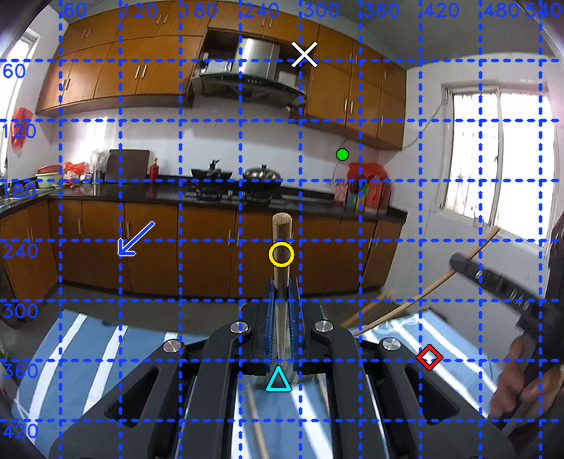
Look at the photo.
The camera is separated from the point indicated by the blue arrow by 1.2 meters.
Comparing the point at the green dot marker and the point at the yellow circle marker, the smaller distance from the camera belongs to the point at the yellow circle marker.
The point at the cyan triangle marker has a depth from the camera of 0.3 meters.
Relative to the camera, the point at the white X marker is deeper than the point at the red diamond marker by 1.0 meters.
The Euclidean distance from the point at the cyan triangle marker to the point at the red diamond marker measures 0.4 meters.
